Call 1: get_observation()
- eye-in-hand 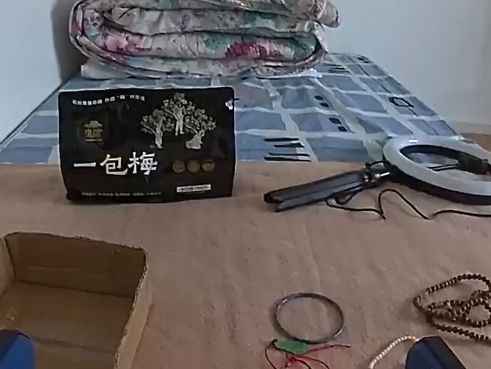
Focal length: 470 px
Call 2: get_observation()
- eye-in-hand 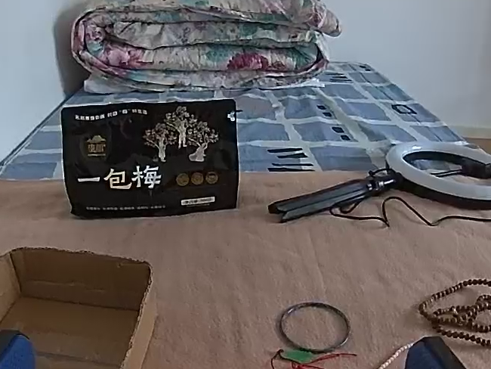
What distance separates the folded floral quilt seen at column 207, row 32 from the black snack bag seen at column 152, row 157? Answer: I get 720 mm.
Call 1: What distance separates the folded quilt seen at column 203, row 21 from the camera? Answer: Somewhere near 1182 mm.
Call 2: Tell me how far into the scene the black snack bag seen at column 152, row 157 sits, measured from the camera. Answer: Around 603 mm.
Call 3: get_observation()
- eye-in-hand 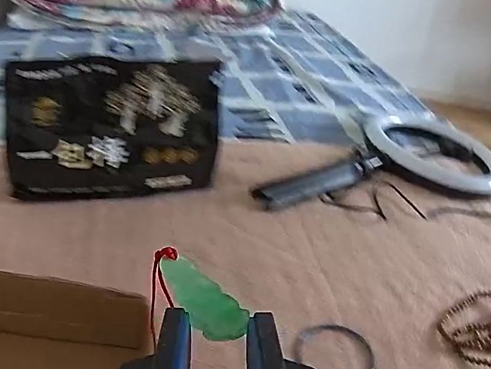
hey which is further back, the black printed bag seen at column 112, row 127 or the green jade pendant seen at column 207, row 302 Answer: It's the black printed bag.
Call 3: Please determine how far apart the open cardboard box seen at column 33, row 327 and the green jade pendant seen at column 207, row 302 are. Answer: Close to 250 mm.
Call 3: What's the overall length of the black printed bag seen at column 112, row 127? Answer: I make the black printed bag seen at column 112, row 127 about 226 mm.
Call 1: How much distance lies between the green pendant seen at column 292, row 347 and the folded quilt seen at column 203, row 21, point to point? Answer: I'd say 1003 mm.
